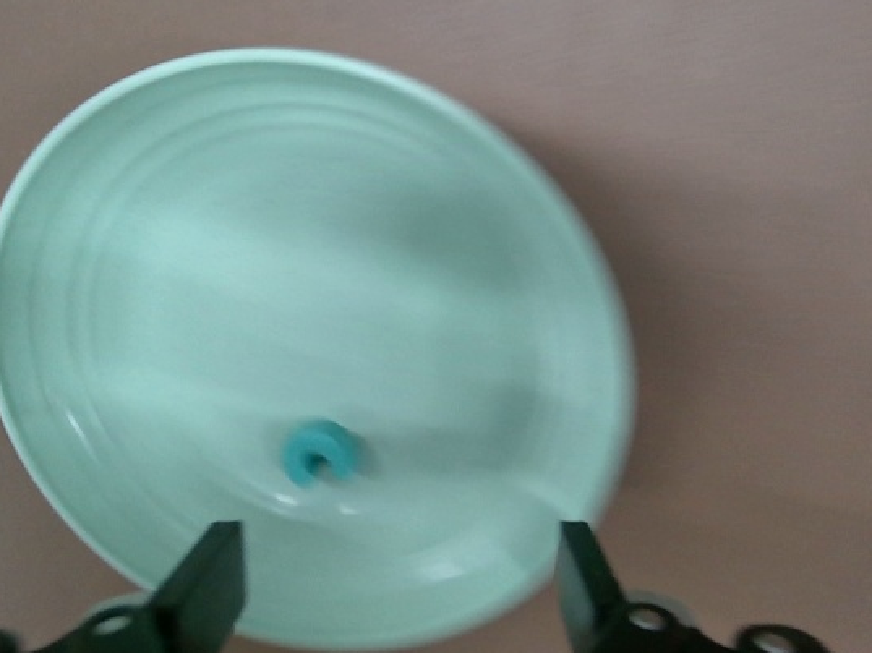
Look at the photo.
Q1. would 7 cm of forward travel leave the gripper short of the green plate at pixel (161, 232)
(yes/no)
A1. No.

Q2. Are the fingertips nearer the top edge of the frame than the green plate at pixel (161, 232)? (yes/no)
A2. No.

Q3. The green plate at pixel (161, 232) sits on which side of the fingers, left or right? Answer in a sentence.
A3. For alignment with the green plate at pixel (161, 232), the direction of travel is left.

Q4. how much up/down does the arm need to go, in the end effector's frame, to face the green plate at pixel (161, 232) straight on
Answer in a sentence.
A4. The vertical component of the green plate at pixel (161, 232)'s offset from the gripper axis, in the wrist image, is 8.2 cm up.

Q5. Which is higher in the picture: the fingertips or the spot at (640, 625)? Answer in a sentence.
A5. In the picture, the fingertips appear higher than the spot at (640, 625).

